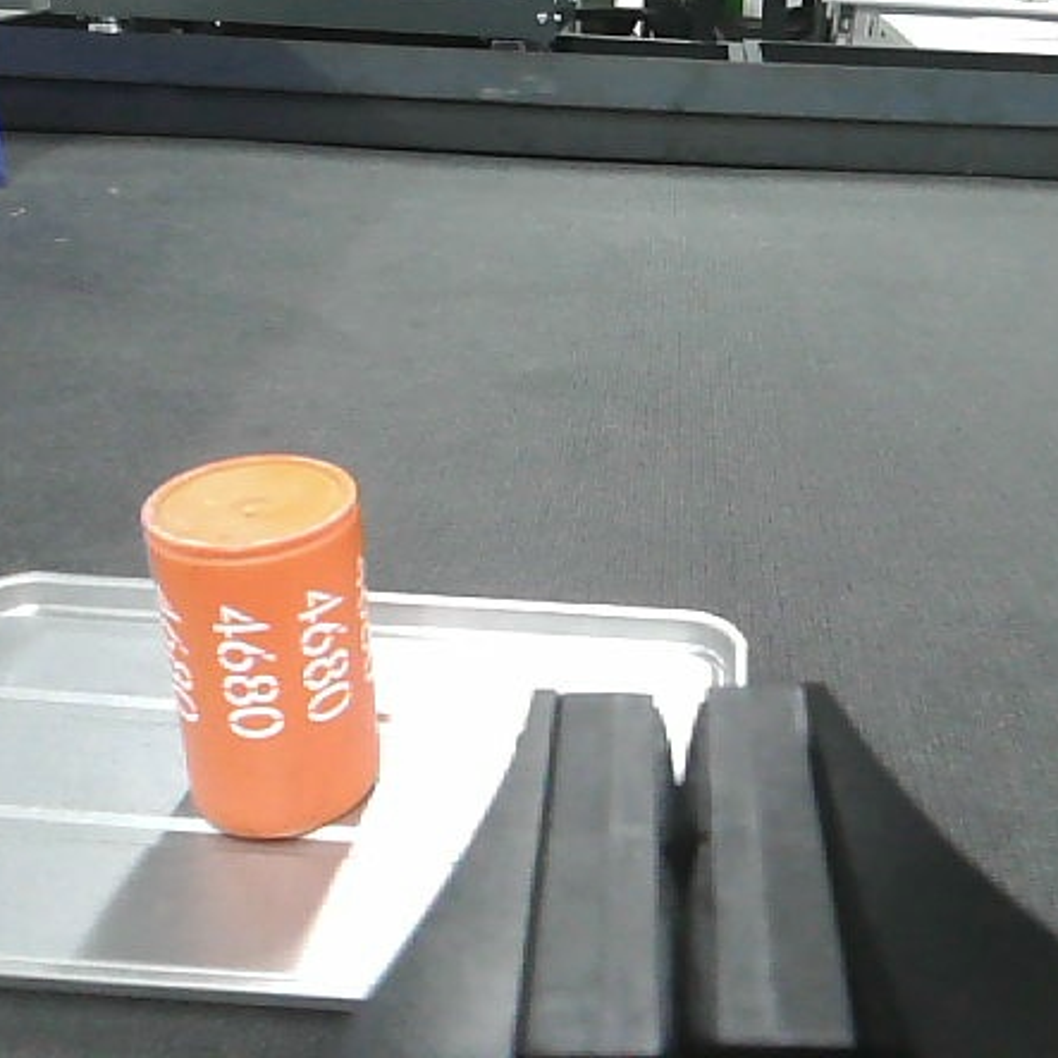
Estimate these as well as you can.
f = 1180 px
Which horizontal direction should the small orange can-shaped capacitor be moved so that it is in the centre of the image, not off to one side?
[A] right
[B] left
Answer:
[A] right
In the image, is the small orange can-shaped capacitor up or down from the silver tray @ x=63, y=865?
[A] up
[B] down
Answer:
[A] up
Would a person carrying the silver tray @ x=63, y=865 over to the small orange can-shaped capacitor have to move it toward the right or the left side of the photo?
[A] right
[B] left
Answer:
[A] right
